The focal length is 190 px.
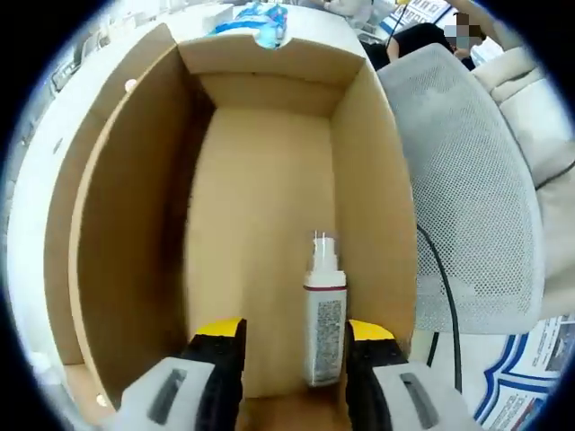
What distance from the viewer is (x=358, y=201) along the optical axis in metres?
0.12

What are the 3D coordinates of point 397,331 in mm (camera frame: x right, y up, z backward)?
(51, -49, -76)

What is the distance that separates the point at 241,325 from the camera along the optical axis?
0.10 metres

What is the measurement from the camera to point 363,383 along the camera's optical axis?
0.06 meters

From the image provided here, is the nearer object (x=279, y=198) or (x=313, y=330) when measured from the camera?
(x=313, y=330)

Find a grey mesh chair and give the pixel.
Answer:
[468, 180]

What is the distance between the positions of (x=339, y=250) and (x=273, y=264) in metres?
0.05

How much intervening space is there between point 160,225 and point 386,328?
165 millimetres

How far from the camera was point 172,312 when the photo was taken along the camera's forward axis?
12.1 centimetres

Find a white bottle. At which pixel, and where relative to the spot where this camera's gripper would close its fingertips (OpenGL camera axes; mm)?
(324, 314), offset (22, -4, 5)

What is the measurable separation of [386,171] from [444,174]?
175 millimetres

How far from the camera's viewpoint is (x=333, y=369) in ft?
0.37

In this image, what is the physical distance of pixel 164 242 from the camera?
122mm

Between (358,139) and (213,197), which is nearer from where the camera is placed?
(358,139)

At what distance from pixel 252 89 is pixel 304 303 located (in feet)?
0.65

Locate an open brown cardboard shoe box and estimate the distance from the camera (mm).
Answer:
[260, 180], 153 mm

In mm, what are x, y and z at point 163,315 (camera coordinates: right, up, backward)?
(-105, -64, -112)

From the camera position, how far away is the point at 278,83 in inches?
5.13

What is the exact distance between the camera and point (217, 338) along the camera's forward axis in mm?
78
